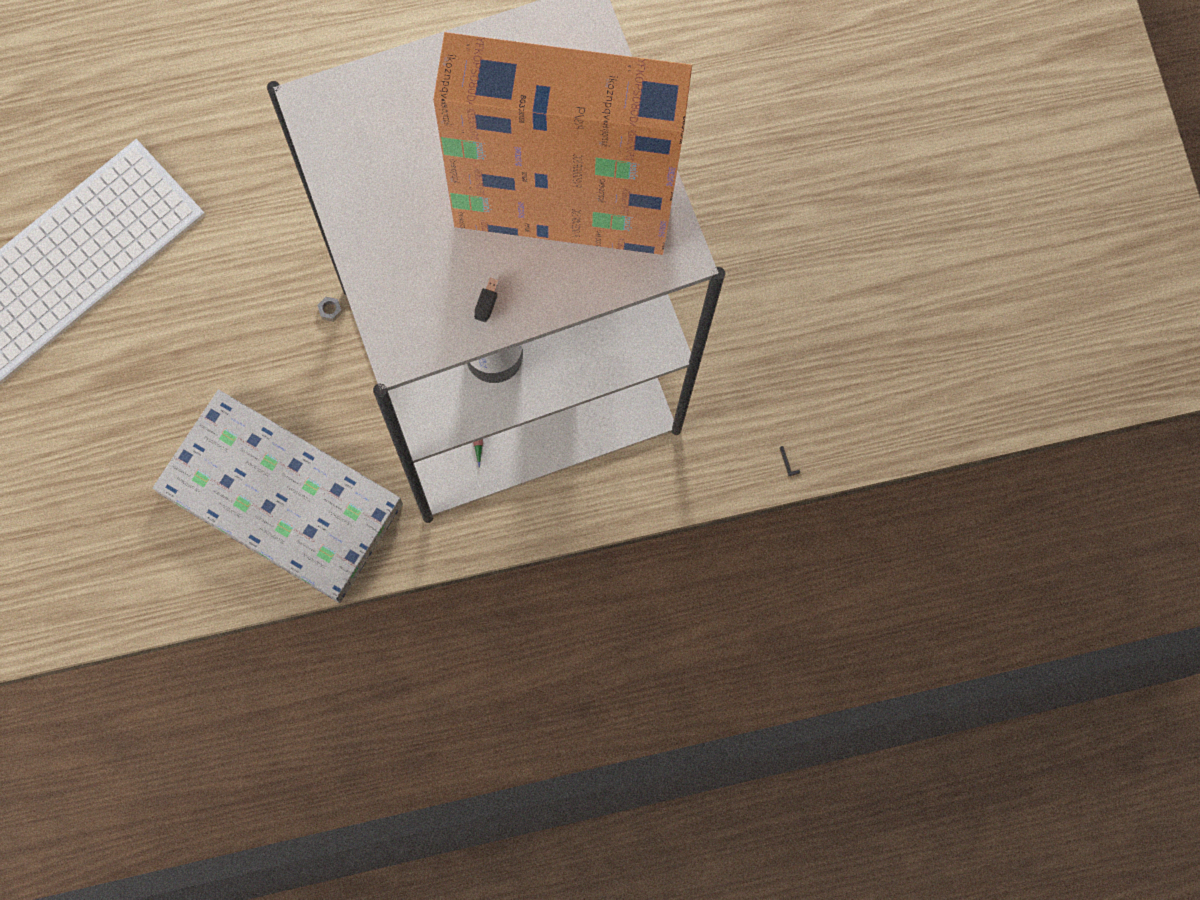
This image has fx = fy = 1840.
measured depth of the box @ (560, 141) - 1.4 m
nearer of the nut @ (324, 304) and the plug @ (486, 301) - the plug
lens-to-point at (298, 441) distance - 2.2 m
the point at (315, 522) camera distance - 2.1 m
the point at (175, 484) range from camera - 2.1 m
